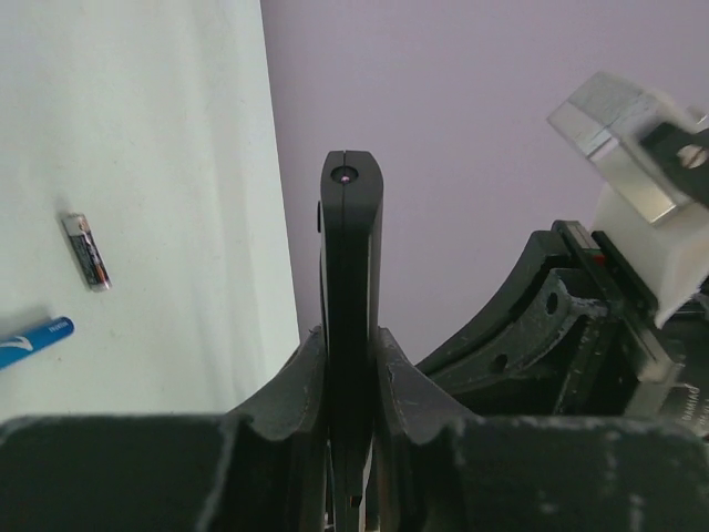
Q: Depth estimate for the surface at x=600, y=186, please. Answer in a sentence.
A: The camera sees the surface at x=600, y=186 at a depth of 26.9 inches.
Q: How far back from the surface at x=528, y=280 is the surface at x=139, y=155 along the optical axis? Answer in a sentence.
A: Relative to the camera, the surface at x=139, y=155 is deeper than the surface at x=528, y=280 by 4.7 inches.
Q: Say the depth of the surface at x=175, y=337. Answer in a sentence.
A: The camera is separated from the surface at x=175, y=337 by 12.6 inches.
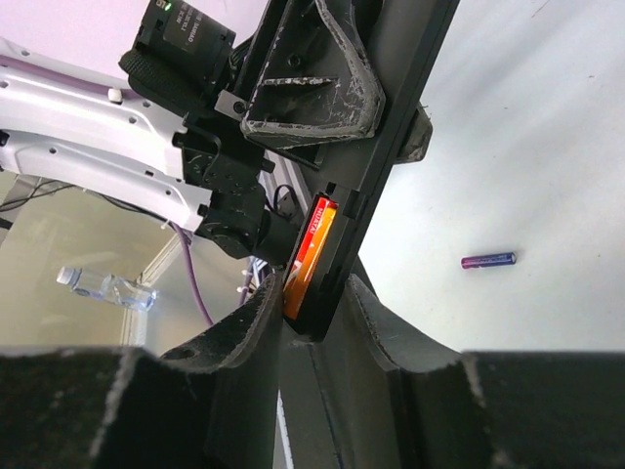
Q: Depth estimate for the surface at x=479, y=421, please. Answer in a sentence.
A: The camera sees the surface at x=479, y=421 at a depth of 1.3 inches.
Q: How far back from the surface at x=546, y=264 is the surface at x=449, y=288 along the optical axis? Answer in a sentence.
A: Relative to the camera, the surface at x=449, y=288 is deeper than the surface at x=546, y=264 by 2.0 inches.
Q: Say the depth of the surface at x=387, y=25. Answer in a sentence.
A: The camera is separated from the surface at x=387, y=25 by 5.2 inches.
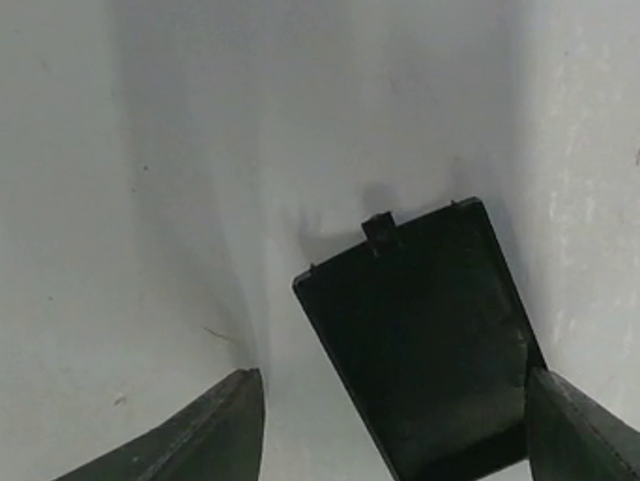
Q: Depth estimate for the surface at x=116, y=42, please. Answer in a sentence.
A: The camera sees the surface at x=116, y=42 at a depth of 5.3 inches.
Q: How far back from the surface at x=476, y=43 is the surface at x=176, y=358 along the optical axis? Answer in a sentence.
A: Relative to the camera, the surface at x=176, y=358 is deeper than the surface at x=476, y=43 by 0.9 inches.
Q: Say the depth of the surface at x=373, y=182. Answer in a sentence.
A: The camera is separated from the surface at x=373, y=182 by 5.5 inches.
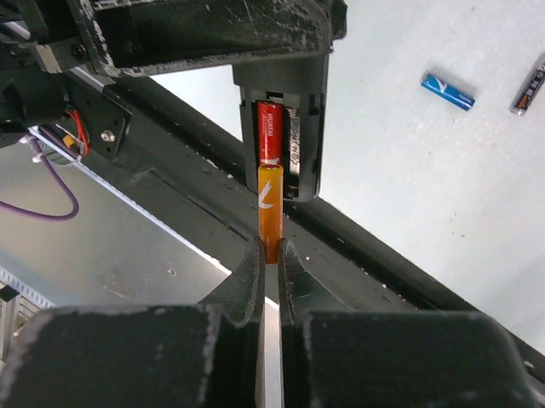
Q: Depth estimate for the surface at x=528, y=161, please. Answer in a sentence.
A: The camera sees the surface at x=528, y=161 at a depth of 10.8 inches.
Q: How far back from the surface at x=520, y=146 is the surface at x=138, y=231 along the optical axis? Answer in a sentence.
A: Relative to the camera, the surface at x=138, y=231 is deeper than the surface at x=520, y=146 by 7.5 inches.
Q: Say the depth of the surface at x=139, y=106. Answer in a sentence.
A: The camera is separated from the surface at x=139, y=106 by 14.6 inches.
